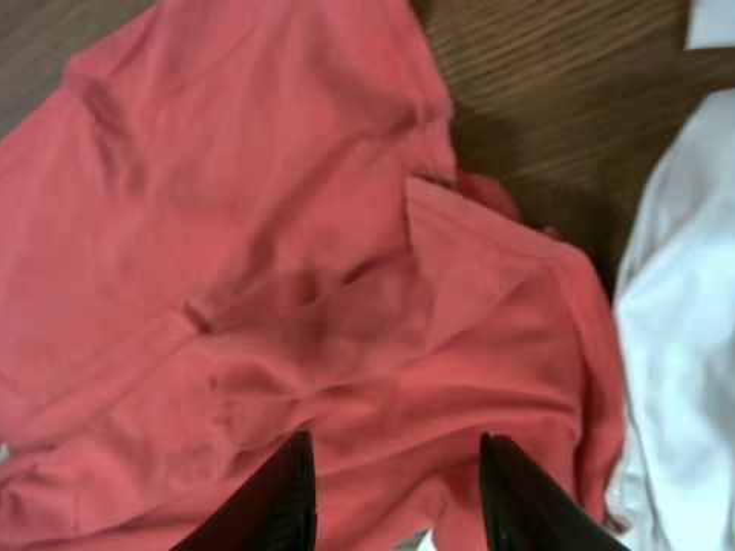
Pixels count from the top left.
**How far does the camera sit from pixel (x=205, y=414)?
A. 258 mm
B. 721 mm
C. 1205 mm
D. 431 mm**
A.

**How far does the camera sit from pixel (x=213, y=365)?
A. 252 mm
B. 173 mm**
A.

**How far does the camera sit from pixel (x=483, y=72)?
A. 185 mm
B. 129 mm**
A.

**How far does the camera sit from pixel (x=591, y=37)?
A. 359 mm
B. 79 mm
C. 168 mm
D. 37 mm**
C.

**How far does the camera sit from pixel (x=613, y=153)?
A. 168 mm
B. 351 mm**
A.

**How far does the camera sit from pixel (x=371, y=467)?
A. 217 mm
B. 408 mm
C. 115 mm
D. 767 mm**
A.

